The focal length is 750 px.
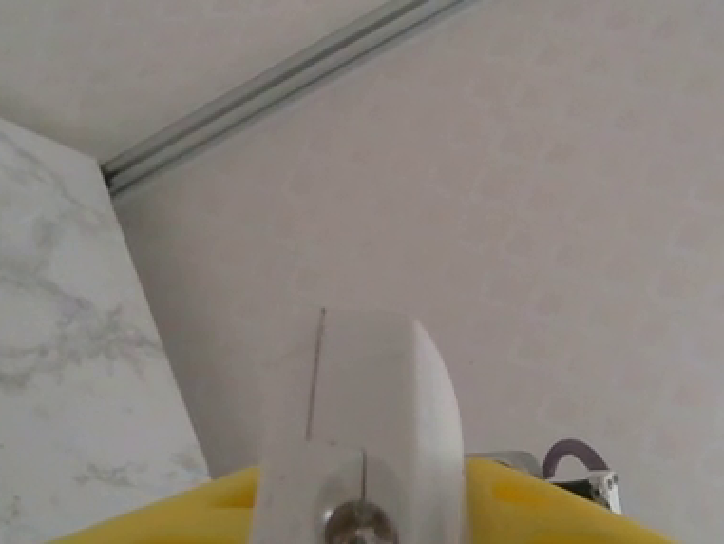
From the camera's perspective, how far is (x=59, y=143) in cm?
76.9

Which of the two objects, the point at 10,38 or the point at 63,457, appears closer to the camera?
the point at 63,457

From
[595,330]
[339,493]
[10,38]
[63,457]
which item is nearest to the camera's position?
[339,493]

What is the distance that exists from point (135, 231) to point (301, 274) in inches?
8.52

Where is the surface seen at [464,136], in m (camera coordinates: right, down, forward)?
(0.109, -0.145, 0.793)

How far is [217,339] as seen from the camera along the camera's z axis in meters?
0.832

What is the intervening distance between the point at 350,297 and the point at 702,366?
1.161ft

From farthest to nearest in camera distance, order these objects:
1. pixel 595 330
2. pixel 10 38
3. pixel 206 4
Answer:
pixel 595 330, pixel 206 4, pixel 10 38

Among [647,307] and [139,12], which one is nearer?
[139,12]

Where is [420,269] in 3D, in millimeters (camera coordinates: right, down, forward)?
(62, -3, 784)

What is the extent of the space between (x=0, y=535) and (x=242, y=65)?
52.0cm

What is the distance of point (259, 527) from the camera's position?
6.0cm

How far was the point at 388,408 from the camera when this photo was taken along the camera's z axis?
69 millimetres

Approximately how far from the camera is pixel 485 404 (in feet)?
2.449

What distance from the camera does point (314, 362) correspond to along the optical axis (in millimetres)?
73

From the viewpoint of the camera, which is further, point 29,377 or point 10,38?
point 10,38

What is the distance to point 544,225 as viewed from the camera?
757 mm

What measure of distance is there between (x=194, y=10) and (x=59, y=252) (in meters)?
0.253

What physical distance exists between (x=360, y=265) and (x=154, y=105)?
28.0 cm

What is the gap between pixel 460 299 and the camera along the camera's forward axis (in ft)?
2.522

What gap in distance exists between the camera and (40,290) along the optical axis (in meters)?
0.622

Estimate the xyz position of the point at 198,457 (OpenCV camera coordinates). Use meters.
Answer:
(-0.162, 0.183, 0.737)

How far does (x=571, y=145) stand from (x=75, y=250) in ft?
1.644
